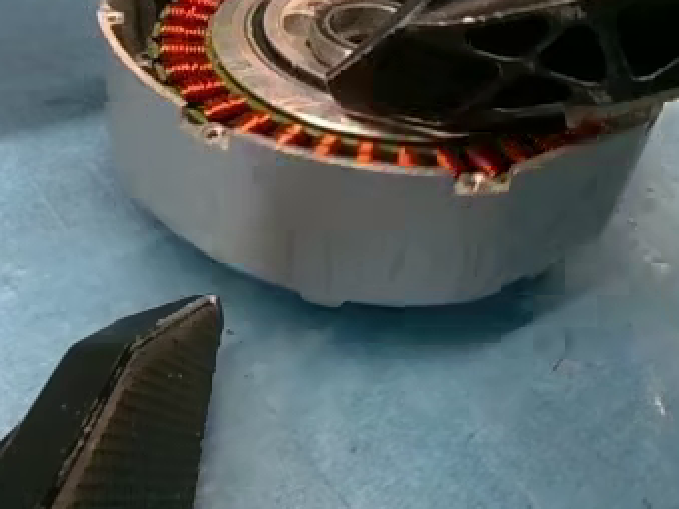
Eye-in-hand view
**Question:** At what distance from the camera does the spot at pixel (493, 503) appear?
**Answer:** 11.0 cm

**Question:** Nearer to camera: the spot at pixel (411, 321), or the spot at pixel (337, 223)?
**Answer:** the spot at pixel (337, 223)

**Question:** How far off is the spot at pixel (411, 321) from the spot at pixel (337, 223)?
**Answer:** 3.0 cm

